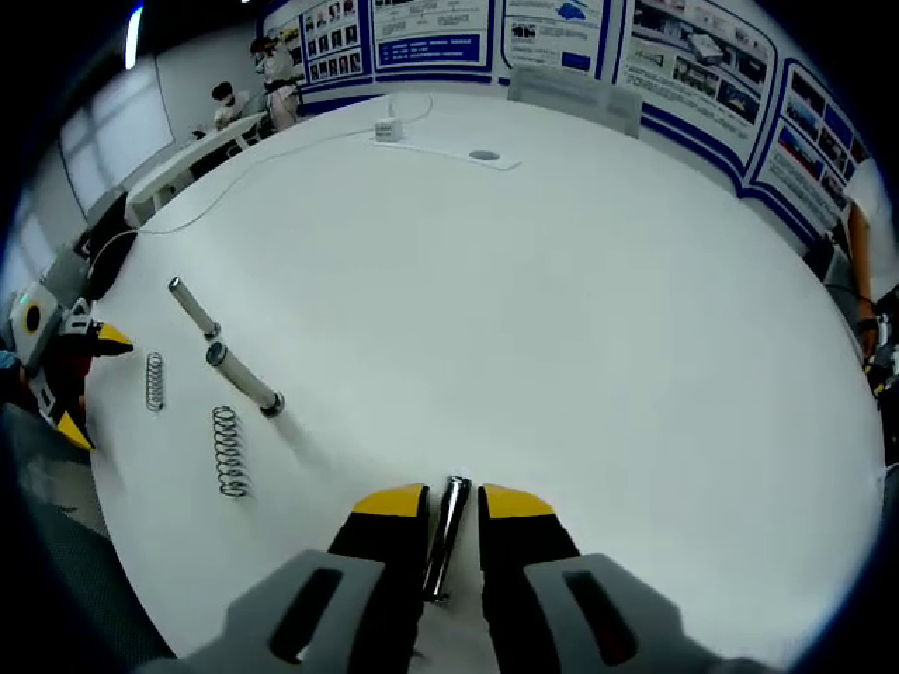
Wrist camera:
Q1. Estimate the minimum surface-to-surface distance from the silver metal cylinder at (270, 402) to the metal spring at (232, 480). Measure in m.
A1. around 0.02 m

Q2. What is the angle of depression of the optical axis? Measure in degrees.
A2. around 55°

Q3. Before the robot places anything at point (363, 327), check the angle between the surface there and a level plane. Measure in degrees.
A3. around 0°

